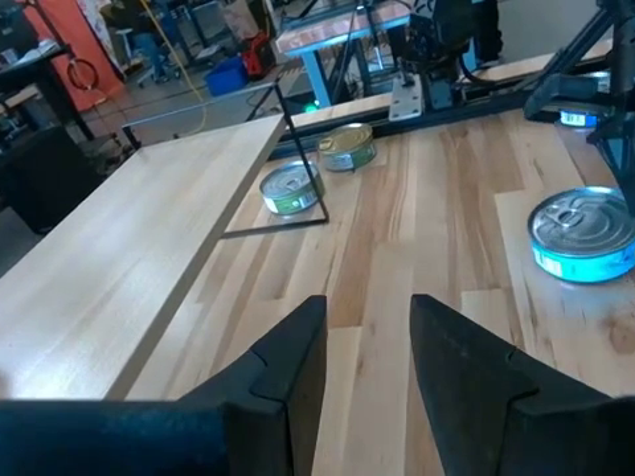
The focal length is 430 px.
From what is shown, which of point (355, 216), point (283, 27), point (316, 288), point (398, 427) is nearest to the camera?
point (398, 427)

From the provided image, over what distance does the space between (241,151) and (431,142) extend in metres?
0.31

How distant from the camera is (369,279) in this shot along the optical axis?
43.0 centimetres

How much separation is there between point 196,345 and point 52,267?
0.16 m

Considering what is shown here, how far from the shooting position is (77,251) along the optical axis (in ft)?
1.16

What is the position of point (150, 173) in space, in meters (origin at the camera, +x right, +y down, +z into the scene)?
(-0.171, -0.066, 0.445)

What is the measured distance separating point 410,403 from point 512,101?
1.557 ft

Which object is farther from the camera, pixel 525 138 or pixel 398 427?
pixel 525 138

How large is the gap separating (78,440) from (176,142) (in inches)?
19.89

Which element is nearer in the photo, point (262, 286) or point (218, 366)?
point (218, 366)

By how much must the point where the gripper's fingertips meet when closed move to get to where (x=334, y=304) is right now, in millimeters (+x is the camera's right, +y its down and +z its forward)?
(2, 45, 311)

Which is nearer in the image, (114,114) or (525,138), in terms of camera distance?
(525,138)

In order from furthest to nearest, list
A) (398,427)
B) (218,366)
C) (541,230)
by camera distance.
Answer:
(218,366) → (541,230) → (398,427)

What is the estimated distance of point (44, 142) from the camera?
10.234 feet

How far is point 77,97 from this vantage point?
4.16m

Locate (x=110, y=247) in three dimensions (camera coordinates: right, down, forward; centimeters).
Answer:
(-16.1, 0.8, 33.9)

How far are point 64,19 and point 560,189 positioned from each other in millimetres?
4870

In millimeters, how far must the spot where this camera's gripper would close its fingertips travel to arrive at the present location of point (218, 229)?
232

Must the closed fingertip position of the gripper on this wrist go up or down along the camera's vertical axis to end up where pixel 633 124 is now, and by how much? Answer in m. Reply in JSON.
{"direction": "up", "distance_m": 0.105}

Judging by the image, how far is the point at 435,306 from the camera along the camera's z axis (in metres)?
0.10

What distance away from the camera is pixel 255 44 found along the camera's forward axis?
4.46 m

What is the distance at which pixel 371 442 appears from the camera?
300mm

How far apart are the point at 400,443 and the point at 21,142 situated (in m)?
3.57

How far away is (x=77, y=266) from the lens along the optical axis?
33.2 centimetres

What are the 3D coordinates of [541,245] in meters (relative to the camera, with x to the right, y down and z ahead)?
(0.186, 0.006, 0.347)

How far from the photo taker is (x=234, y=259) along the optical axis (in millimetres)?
541

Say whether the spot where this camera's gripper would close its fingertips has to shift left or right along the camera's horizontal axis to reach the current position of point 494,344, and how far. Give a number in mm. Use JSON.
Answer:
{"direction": "right", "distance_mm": 17}
